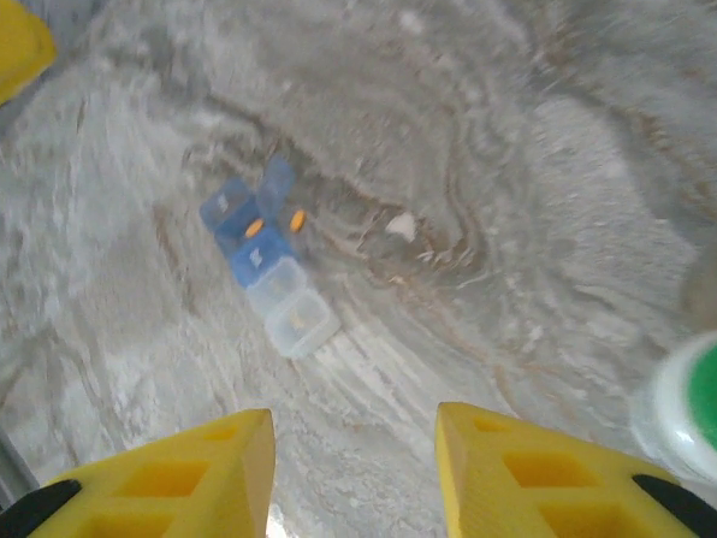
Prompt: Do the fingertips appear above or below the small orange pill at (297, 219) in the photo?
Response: below

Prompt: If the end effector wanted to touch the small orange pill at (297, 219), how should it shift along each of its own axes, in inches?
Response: 1.5 left, 2.1 down, 9.7 forward

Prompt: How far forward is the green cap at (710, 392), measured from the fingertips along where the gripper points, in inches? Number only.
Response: 1.3

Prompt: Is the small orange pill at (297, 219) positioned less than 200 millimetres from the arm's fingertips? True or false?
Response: false

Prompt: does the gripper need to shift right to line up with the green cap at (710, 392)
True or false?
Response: true

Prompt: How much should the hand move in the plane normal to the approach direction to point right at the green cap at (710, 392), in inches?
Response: 4.0 right, 0.8 down

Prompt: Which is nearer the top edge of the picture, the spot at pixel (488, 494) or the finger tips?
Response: the finger tips

